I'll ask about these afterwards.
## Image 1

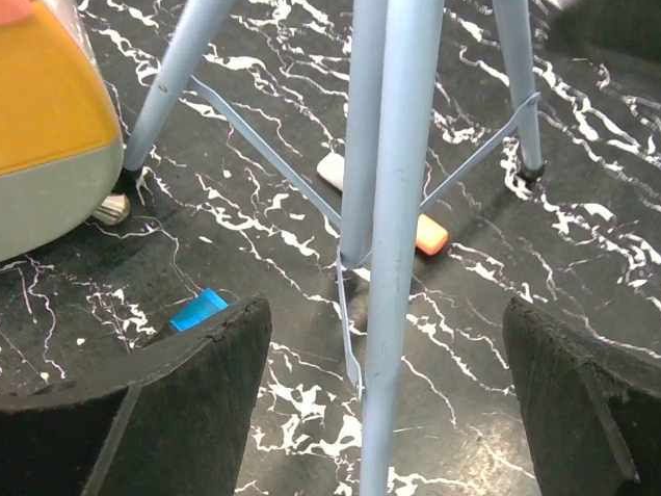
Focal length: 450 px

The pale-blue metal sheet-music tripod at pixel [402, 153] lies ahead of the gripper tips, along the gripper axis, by 0.5 inches.
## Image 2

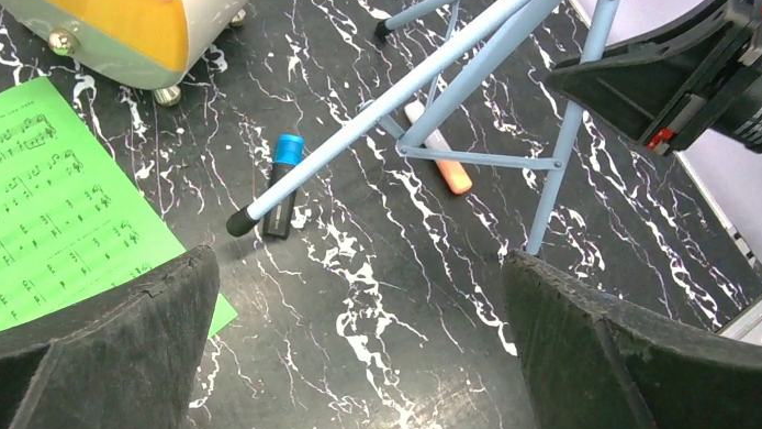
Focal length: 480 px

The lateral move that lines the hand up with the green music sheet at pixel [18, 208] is 11.6 inches to the left.
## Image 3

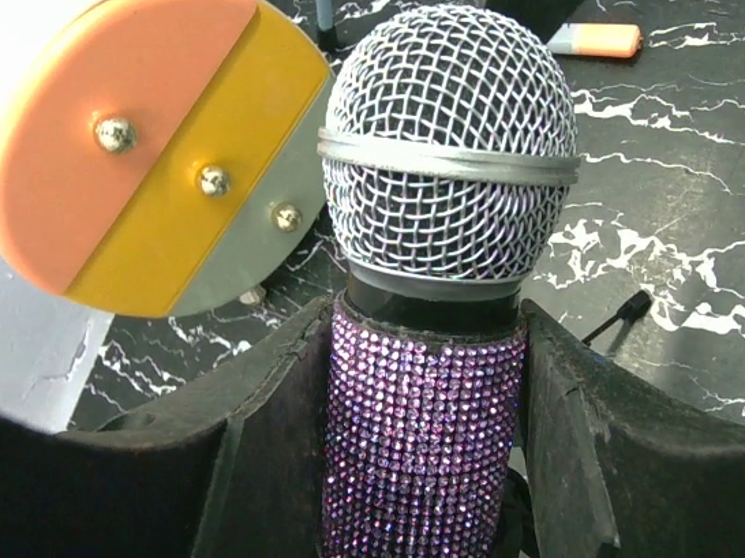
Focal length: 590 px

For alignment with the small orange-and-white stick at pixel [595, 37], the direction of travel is right.
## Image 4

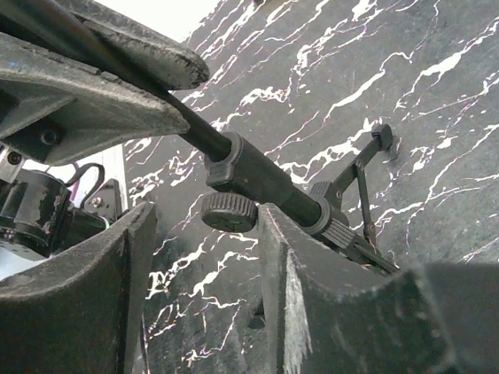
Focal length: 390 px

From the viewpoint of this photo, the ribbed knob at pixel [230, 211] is 5.7 inches away.
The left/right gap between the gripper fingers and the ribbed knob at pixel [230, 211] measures 0.4 inches to the right.
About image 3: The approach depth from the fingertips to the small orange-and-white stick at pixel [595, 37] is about 12.1 inches.
